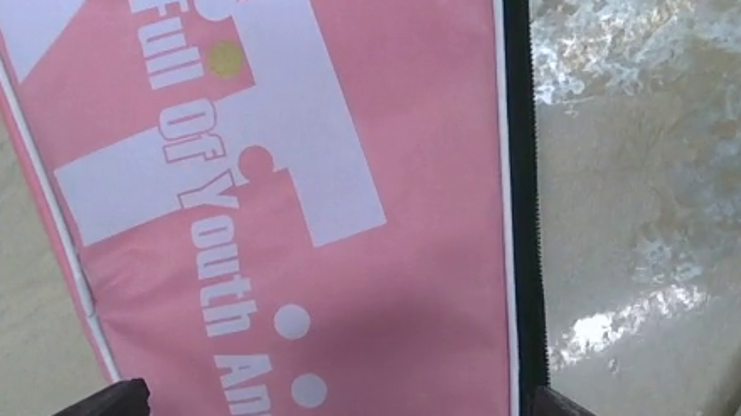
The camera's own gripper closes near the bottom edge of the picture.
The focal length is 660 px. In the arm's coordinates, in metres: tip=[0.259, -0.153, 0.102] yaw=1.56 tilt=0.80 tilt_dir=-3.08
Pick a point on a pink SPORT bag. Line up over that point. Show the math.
Pink SPORT bag: at (265, 86)
Going straight down, the gripper lands at: (359, 355)
Offset right in the picture ≈ -0.030 m
Offset up in the picture ≈ 0.086 m
Picture right, in the arm's axes = (cos(yaw), sin(yaw)) = (cos(1.56), sin(1.56)) = (0.011, 1.000)
Picture up, in the arm's axes = (-sin(yaw), cos(yaw)) = (-1.000, 0.011)
Move = offset right × picture right + offset up × picture up = -0.030 × (0.011, 1.000) + 0.086 × (-1.000, 0.011) = (-0.086, -0.029) m
Goal = tip + move = (0.259, -0.153) + (-0.086, -0.029) = (0.173, -0.182) m
Distance to move = √((-0.086)² + (-0.029)²) = 0.091 m
Lined up already (within 0.02 m)? 0.091 ≥ 0.02, so no
